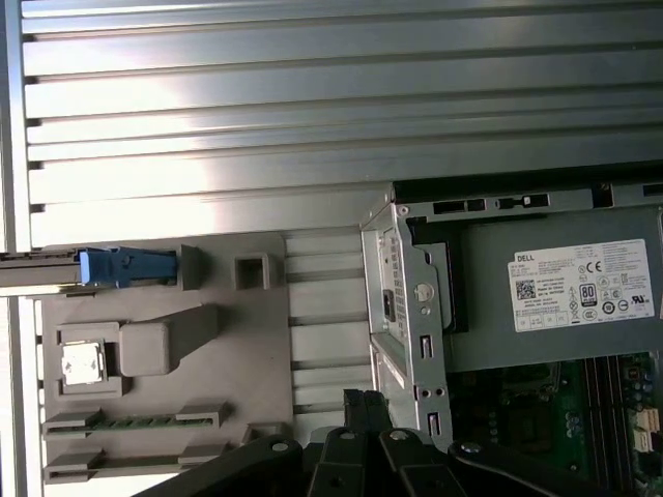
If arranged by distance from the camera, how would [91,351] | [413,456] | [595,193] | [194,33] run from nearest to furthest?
1. [413,456]
2. [595,193]
3. [91,351]
4. [194,33]

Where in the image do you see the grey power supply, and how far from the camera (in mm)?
[560, 320], 218 mm

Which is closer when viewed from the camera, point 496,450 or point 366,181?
point 496,450

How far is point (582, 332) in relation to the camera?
218 mm

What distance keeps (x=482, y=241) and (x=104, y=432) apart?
354 millimetres

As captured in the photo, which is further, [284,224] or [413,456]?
[284,224]

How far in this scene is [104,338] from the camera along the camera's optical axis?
0.352 metres

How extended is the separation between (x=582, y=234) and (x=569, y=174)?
35 millimetres

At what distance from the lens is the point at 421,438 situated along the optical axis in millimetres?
111

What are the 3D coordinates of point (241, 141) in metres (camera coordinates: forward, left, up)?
(0.376, 0.082, 0.103)

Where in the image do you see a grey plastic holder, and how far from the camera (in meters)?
[237, 353], 0.364 meters

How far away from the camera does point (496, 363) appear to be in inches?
8.53

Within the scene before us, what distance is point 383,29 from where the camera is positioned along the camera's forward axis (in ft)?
1.251

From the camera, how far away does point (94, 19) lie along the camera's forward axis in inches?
14.83

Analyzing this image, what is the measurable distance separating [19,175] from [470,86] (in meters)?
0.425

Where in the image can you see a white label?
(584, 285)

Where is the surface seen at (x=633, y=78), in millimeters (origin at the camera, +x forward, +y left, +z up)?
(385, -287, 167)

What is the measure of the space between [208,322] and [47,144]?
22.8 centimetres

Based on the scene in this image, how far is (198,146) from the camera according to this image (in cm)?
37.5

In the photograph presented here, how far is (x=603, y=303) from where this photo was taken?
8.62 inches
